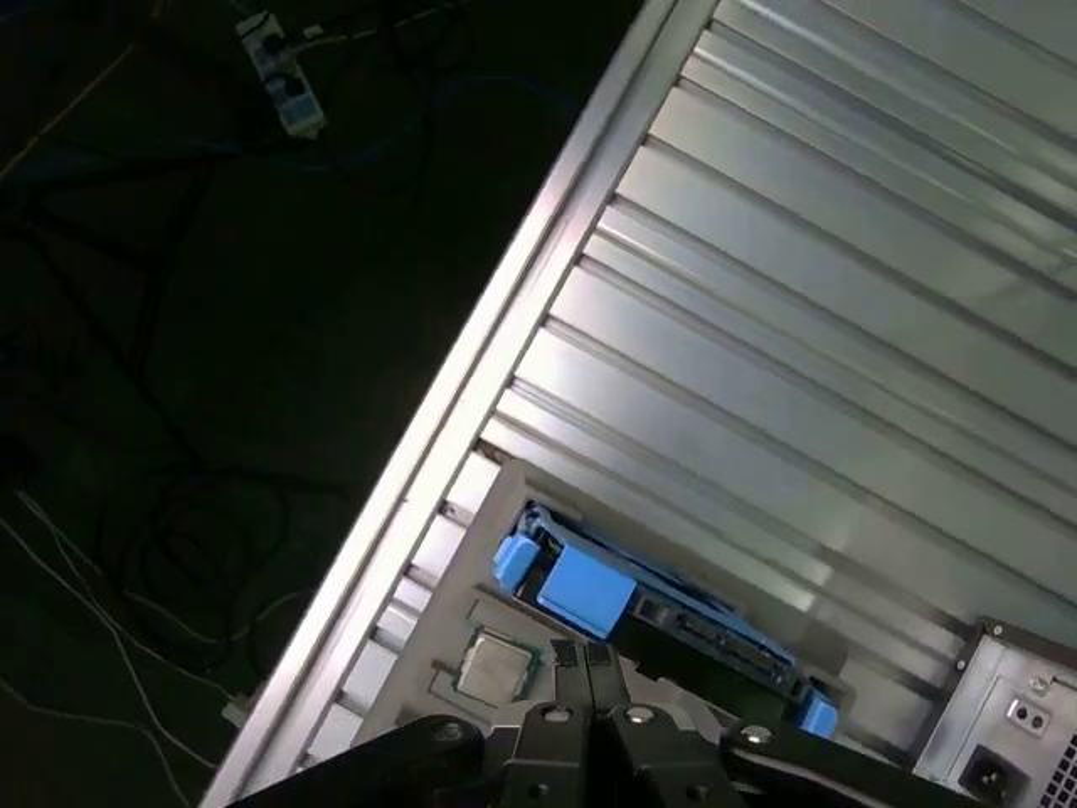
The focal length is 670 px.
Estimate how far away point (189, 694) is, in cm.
119.9
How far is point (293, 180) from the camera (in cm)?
120.6
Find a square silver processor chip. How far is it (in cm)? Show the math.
Position in the image: (495, 669)
Endpoints: (465, 658), (527, 683)
Span in pixels = √((527 - 465)² + (683 - 658)²) = 67 px
Actual span ≈ 3.6 cm
Distance = focal length × actual span / span in pixels = 670 × 3.6 / 67 = 36.0 cm
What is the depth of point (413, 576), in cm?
37.3
